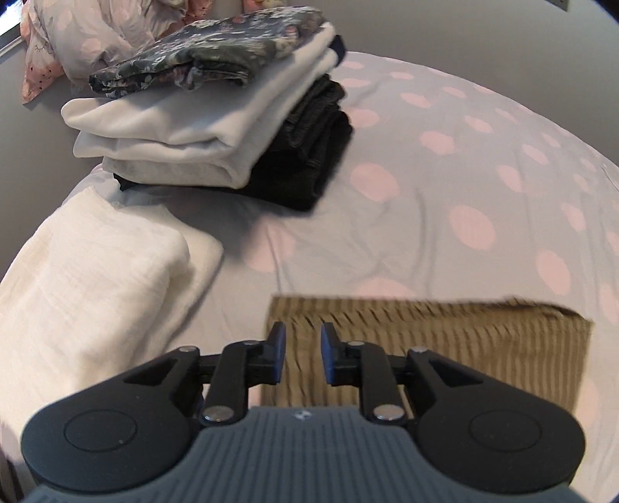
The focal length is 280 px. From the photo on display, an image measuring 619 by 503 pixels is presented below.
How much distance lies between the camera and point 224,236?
0.330m

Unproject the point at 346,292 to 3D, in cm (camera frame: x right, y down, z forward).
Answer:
(4.1, 3.3, 29.1)

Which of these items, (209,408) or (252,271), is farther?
(252,271)

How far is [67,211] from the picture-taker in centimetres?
26.0

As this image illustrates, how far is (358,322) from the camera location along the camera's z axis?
26.0 cm

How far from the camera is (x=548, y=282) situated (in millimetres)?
295

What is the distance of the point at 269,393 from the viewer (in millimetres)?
233

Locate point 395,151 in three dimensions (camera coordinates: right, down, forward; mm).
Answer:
(137, -162, 414)

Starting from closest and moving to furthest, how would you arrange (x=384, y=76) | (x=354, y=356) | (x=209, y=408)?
(x=209, y=408) < (x=354, y=356) < (x=384, y=76)

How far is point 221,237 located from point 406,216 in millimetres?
220

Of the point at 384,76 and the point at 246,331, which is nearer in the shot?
the point at 246,331

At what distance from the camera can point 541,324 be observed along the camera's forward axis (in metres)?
0.238

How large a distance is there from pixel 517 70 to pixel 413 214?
1447 mm

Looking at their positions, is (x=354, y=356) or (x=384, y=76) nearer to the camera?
(x=354, y=356)

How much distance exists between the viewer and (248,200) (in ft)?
1.181

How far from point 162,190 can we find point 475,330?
425mm

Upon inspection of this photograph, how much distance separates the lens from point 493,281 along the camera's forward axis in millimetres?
296

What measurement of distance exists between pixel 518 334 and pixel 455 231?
0.493ft

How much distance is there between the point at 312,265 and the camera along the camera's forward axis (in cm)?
30.8

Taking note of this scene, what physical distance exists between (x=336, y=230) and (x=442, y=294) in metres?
0.138

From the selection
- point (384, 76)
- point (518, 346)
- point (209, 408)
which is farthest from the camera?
point (384, 76)

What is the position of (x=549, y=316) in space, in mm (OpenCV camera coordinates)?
(271, 64, 239)

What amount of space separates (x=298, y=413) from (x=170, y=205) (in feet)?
1.206
